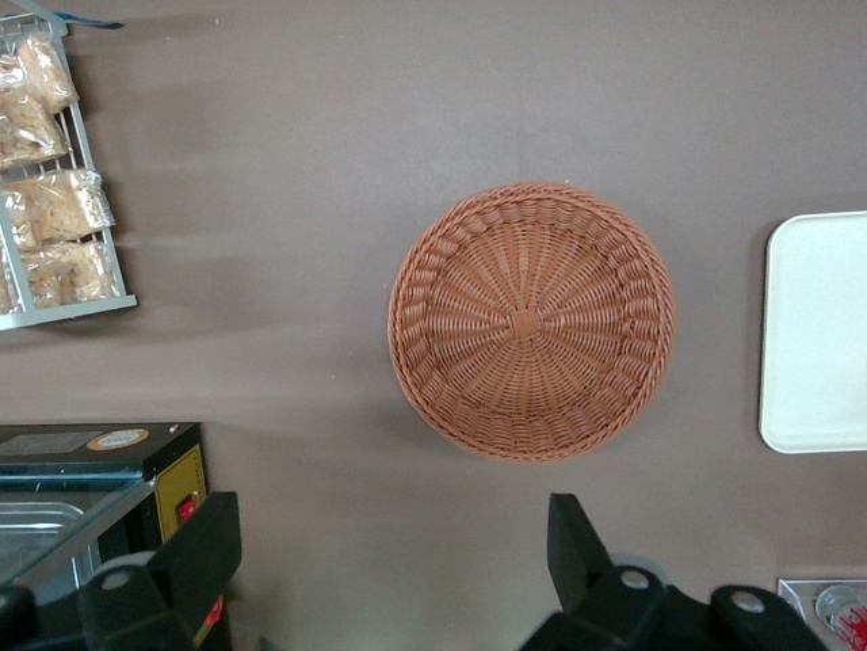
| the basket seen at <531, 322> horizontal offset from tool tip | Right 0.118 meters. |
